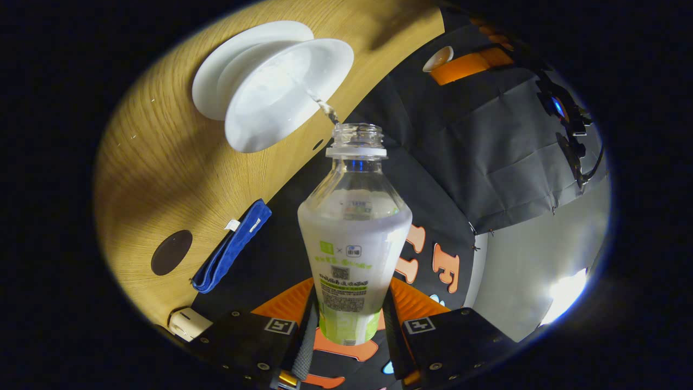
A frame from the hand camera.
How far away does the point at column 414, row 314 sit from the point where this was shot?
70mm

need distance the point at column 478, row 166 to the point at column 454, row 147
261mm

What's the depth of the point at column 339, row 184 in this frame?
79mm

